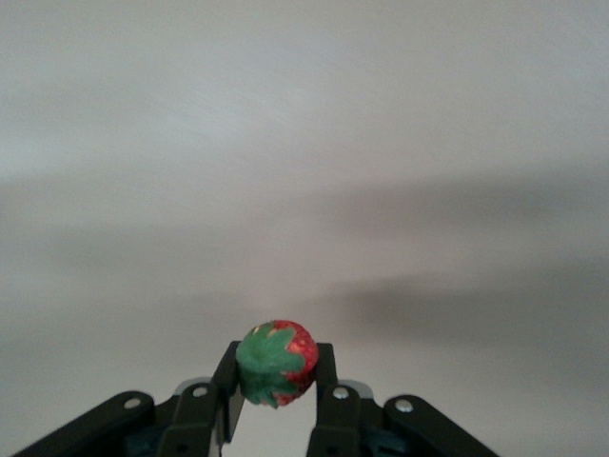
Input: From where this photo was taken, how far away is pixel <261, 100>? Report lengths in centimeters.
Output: Estimated at 22.6 cm.
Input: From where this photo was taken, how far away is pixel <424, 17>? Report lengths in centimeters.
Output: Estimated at 20.2 cm.
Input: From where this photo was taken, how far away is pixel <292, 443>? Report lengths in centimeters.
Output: Estimated at 27.8 cm.
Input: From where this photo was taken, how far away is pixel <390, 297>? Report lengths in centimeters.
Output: Estimated at 24.0 cm.
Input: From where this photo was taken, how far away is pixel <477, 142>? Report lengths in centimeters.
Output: Estimated at 21.2 cm.
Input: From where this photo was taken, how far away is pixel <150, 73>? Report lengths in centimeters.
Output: Estimated at 23.3 cm.
